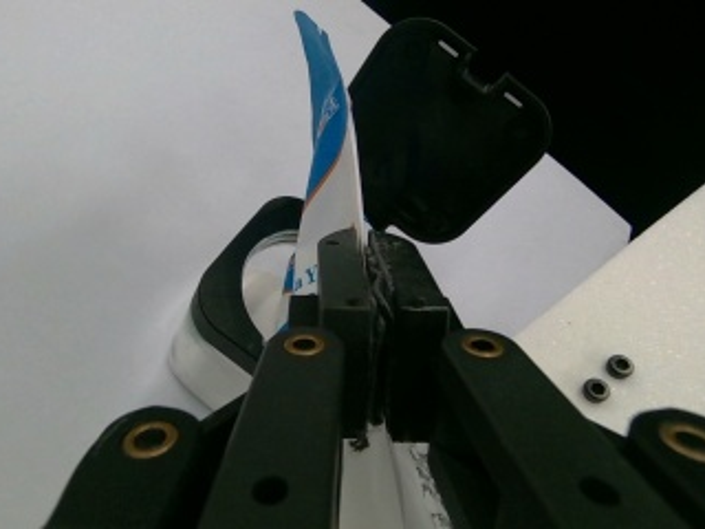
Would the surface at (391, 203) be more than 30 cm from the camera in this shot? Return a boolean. false
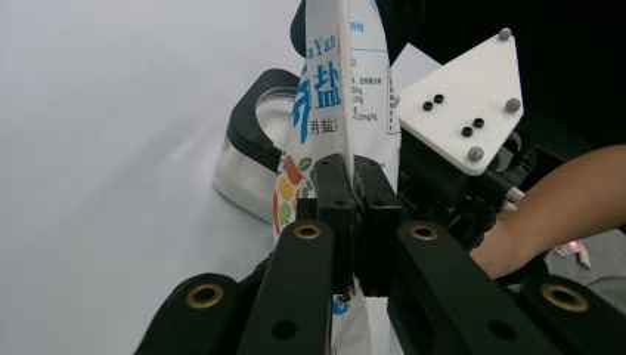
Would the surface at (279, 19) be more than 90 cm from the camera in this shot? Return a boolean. false
